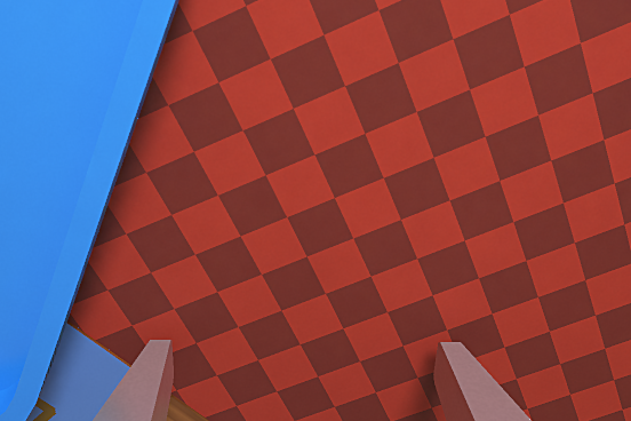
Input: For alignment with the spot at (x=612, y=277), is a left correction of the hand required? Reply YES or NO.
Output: NO
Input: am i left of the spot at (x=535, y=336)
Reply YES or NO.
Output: YES
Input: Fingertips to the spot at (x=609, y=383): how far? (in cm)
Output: Around 8.1 centimeters, I'd say.
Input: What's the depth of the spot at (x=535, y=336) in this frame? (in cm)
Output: I'd estimate 15.1 centimeters.
